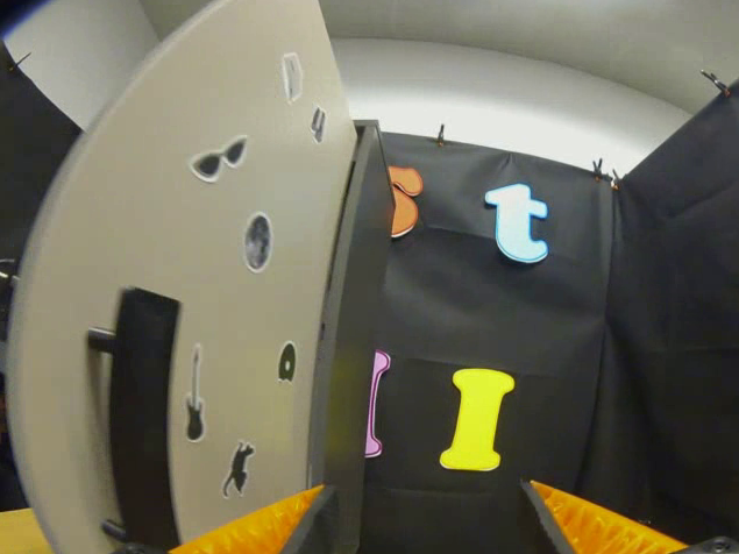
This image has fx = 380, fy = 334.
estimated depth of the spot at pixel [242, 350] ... 9.7 inches
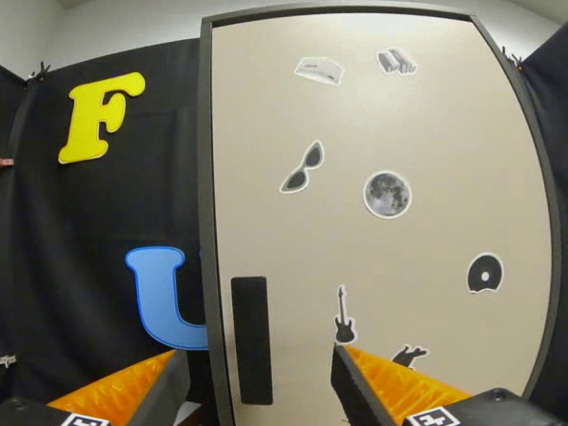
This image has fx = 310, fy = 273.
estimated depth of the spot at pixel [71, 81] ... 30.1 inches
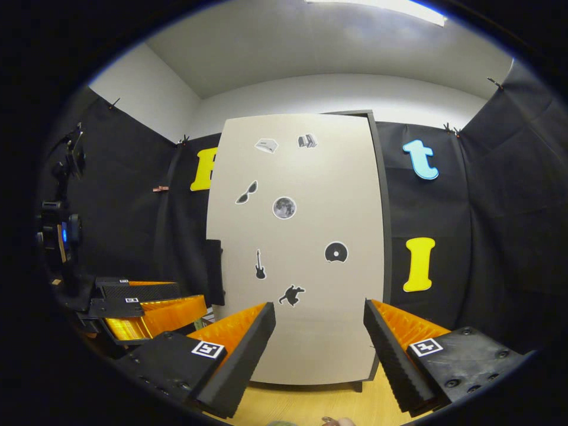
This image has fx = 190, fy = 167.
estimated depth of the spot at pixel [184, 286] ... 35.1 inches
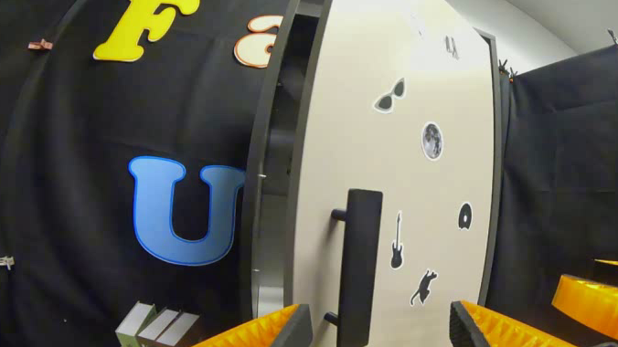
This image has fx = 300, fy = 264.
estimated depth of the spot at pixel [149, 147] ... 28.2 inches
